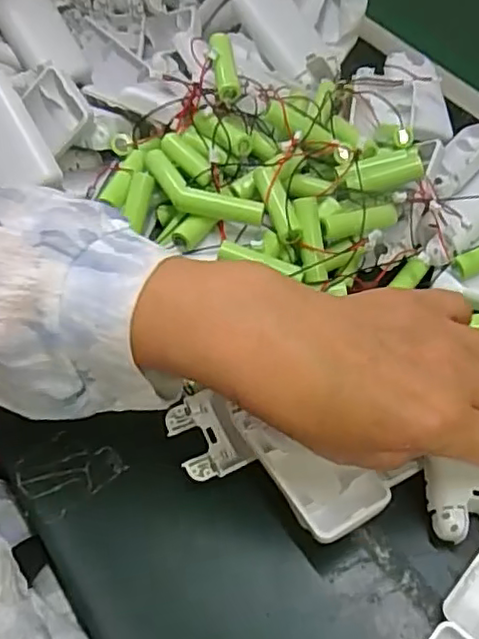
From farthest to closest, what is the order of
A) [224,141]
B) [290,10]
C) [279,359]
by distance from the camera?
1. [290,10]
2. [224,141]
3. [279,359]

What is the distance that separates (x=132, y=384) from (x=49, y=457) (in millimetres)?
102

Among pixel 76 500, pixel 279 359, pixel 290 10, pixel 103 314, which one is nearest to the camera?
pixel 279 359

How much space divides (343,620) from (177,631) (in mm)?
81

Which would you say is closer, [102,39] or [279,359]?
[279,359]

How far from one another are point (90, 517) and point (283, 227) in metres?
0.19

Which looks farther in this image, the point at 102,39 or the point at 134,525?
the point at 102,39

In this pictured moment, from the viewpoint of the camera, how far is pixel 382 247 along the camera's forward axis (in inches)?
15.22

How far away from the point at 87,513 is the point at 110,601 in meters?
0.05

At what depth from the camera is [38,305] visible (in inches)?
10.79

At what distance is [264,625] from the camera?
0.968 feet

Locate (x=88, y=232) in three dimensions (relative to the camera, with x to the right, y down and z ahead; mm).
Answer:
(-65, -38, 289)

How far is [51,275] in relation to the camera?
0.28 metres

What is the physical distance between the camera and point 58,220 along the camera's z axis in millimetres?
295

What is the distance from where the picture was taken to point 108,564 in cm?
32.5

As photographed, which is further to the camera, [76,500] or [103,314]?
[76,500]

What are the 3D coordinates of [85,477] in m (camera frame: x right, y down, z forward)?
(-0.083, 0.088, 0.353)

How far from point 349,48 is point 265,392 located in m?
0.38

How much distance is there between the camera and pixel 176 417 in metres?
0.33

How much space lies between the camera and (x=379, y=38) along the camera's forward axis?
55.6 centimetres

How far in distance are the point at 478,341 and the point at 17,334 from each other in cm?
20.4

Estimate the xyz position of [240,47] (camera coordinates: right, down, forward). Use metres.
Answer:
(0.003, -0.207, 0.491)

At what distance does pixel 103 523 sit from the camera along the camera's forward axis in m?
0.34
